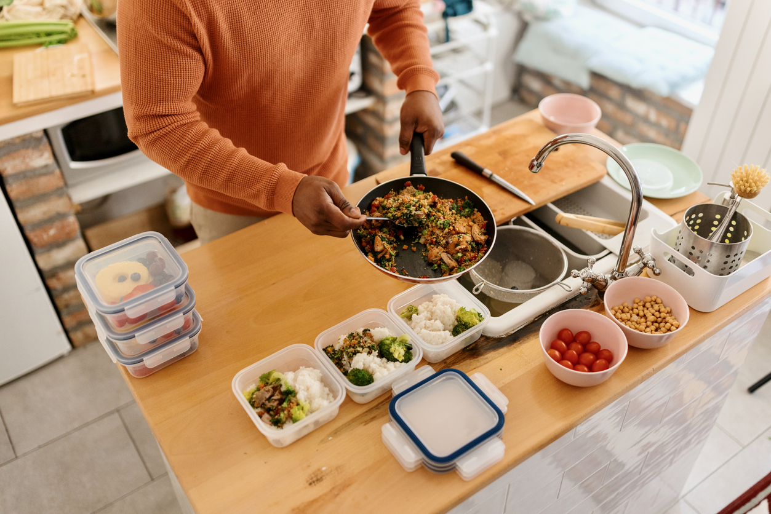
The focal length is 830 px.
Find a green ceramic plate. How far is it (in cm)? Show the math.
Location: (658, 170)
Endpoints: (607, 158), (701, 180)
Apparent span = √((701 − 607)² + (180 − 158)²) = 97 px
Actual span ≈ 18.5 cm
Distance = focal length × actual span / apparent span = 830 × 18.5 / 97 = 158.3 cm
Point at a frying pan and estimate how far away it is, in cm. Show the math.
Location: (439, 190)
Endpoints: (422, 134), (423, 283)
Apparent span = √((423 − 422)² + (283 − 134)²) = 149 px
Actual span ≈ 25.3 cm
Distance = focal length × actual span / apparent span = 830 × 25.3 / 149 = 140.9 cm
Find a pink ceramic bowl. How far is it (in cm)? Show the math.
Location: (640, 292)
Endpoints: (609, 286), (682, 329)
Apparent span = √((682 − 609)² + (329 − 286)²) = 85 px
Actual span ≈ 13.2 cm
Distance = focal length × actual span / apparent span = 830 × 13.2 / 85 = 128.9 cm
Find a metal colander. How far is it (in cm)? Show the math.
Location: (520, 266)
Endpoints: (473, 281), (563, 251)
Apparent span = √((563 − 473)² + (281 − 251)²) = 95 px
Actual span ≈ 16.8 cm
Distance = focal length × actual span / apparent span = 830 × 16.8 / 95 = 146.8 cm
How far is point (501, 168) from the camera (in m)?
1.57
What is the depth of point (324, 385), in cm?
123.6
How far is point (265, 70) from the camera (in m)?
1.34
